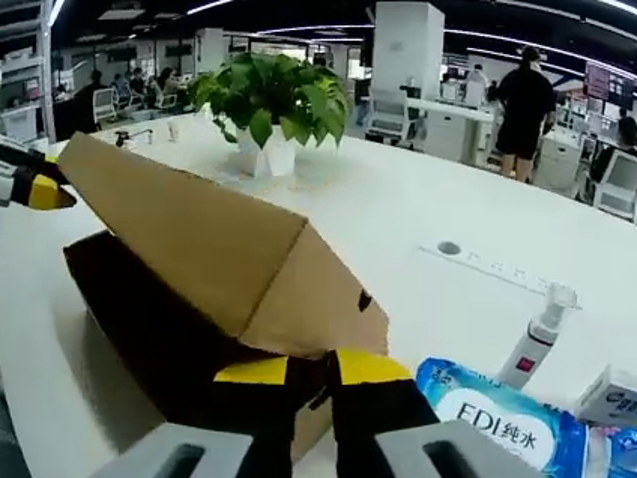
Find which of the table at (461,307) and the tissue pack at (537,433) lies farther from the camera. The table.
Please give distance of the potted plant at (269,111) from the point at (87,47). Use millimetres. approx 6731 millimetres
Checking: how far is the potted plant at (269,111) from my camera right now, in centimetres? Somewhere near 60.7 centimetres.
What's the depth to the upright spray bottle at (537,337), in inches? Approximately 8.0 inches.
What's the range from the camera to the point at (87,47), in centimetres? Around 418.3 centimetres.
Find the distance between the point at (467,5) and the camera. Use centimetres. About 388.2 centimetres.
